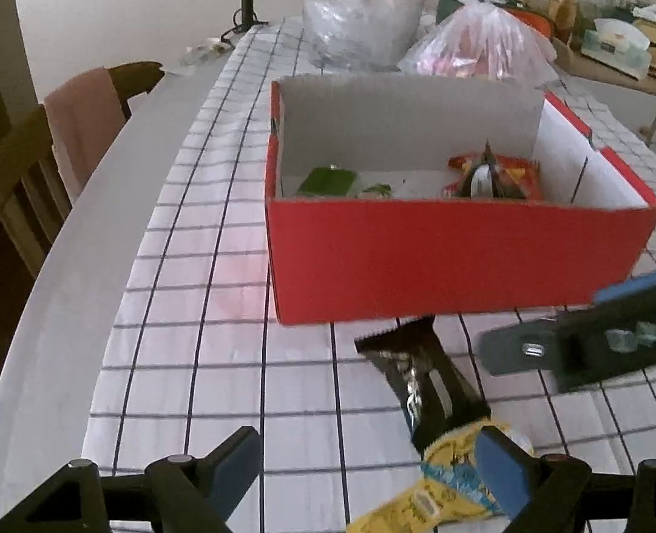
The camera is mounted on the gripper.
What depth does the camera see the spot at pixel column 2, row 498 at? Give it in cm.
It's about 21.6cm away.
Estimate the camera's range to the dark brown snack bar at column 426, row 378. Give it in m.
The depth is 0.255m.
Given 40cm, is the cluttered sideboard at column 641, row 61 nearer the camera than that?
nope
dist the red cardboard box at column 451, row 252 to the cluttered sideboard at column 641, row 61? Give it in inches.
About 38.0in.
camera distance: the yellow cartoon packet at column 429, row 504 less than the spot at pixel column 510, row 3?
yep
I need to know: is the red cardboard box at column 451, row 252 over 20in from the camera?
nope
